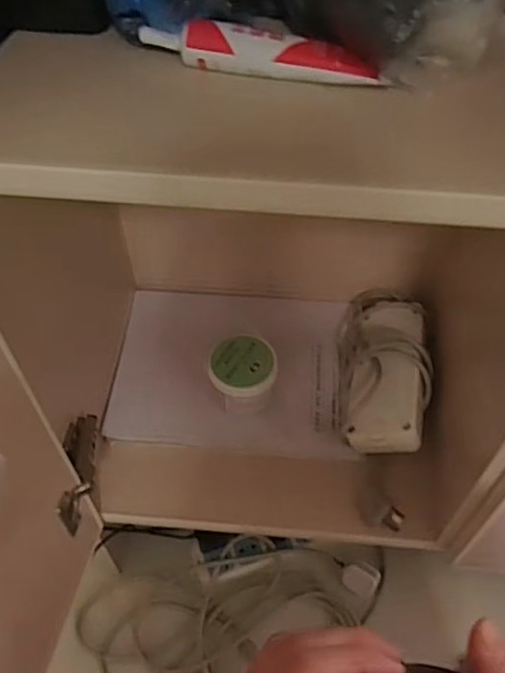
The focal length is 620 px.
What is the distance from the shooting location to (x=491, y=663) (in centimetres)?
26.4

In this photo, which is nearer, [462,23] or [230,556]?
[462,23]

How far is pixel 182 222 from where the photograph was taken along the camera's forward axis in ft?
2.510

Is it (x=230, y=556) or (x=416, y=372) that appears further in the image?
(x=230, y=556)

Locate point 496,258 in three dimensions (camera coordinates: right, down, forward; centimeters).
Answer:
(29.5, -9.4, 74.5)

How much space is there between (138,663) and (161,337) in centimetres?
40.5

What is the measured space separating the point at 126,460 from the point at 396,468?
305 millimetres

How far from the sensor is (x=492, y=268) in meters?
0.752

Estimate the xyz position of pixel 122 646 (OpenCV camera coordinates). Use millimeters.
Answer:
(-162, 387, 770)

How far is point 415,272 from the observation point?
769mm

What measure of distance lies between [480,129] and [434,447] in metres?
0.419

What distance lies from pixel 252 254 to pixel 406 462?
1.028 feet

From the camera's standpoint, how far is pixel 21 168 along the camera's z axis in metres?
0.308

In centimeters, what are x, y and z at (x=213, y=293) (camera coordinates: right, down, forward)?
(-4.8, -5.5, 79.0)

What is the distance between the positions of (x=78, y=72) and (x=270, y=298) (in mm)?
461

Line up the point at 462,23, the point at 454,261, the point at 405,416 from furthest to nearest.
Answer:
the point at 454,261 > the point at 405,416 > the point at 462,23

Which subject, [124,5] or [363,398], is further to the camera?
[363,398]

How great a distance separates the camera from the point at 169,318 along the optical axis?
0.773 metres

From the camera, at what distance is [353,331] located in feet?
2.489

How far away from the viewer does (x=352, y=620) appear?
2.632ft

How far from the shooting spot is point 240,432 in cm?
73.1

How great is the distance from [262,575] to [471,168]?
0.626 m

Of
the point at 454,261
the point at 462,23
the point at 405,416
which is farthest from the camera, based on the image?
the point at 454,261
